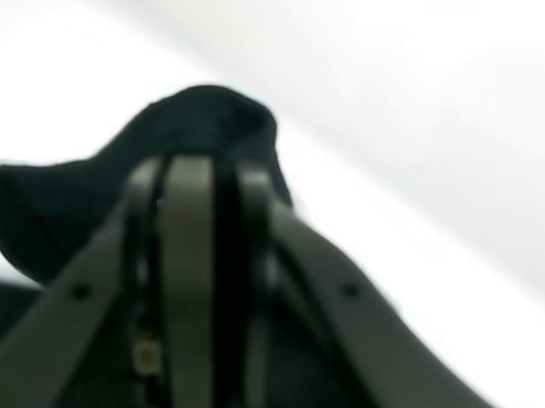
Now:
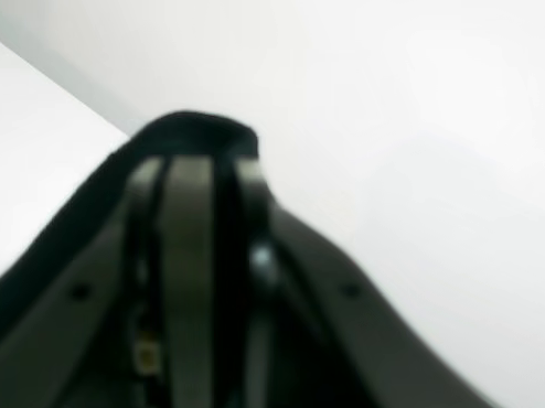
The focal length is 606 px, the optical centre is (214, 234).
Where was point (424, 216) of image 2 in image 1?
[508, 132]
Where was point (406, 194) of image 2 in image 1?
[487, 107]
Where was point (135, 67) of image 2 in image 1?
out of view
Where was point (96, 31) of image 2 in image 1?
out of view
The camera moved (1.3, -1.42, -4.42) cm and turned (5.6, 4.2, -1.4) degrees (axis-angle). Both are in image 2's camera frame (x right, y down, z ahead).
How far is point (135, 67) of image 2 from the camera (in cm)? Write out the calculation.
In image 1: out of view, so can't triangulate
Depth by eye ≈ 70.4 cm
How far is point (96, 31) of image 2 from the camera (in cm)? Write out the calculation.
In image 1: out of view, so can't triangulate
Depth by eye ≈ 70.9 cm
